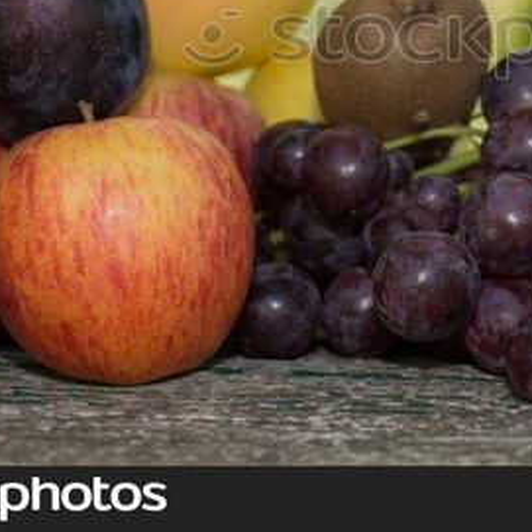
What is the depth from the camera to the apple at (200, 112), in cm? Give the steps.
Edge pixels: (126, 108), (252, 185)
Physical size across the view ≈ 4.1 cm
Apparent size = sqrt((252 - 126)^2 + (185 - 108)^2) = 148 px
Focal length ≈ 2900 px
Distance = focal length * physical size / apparent size = 2900 * 4.1 / 148 = 80.3 cm
